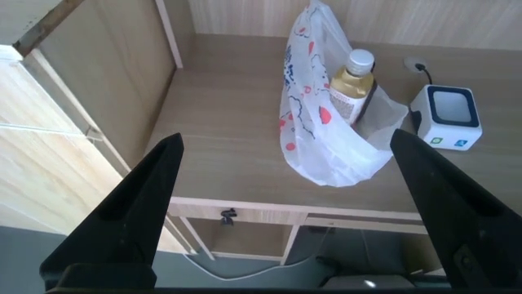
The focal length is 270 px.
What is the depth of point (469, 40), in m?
0.698
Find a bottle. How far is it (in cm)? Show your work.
Pixel: (352, 81)
Endpoints: (334, 77), (369, 92)
Span in pixels = √((369 − 334)² + (92 − 77)²) = 38 px
Actual span ≈ 6.1 cm
Depth = focal length × actual span ÷ span in pixels = 270 × 6.1 ÷ 38 = 43.3 cm
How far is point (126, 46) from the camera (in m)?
0.467
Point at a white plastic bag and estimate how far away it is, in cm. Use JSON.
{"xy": [336, 158], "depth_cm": 43.0}
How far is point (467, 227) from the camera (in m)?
0.083
